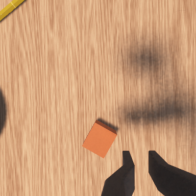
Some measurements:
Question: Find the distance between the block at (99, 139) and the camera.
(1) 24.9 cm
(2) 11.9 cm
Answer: (1)

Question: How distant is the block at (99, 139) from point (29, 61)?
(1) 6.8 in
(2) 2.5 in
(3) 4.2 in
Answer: (1)

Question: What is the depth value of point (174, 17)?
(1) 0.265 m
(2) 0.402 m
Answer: (1)

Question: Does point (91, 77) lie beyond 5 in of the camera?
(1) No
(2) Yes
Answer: (2)

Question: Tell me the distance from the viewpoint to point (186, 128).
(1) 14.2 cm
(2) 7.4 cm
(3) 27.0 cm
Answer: (3)

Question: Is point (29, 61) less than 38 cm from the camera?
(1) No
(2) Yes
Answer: (2)

